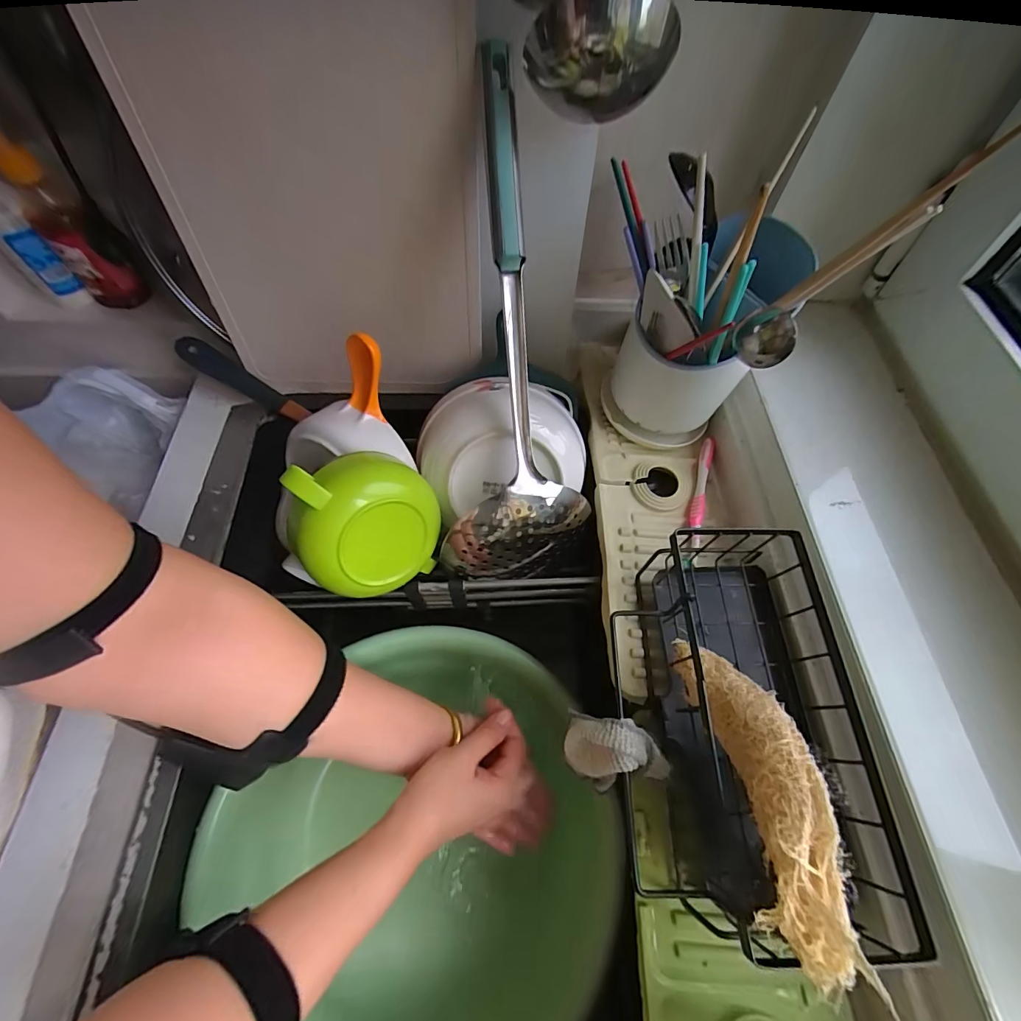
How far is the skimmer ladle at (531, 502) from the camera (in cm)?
35.6
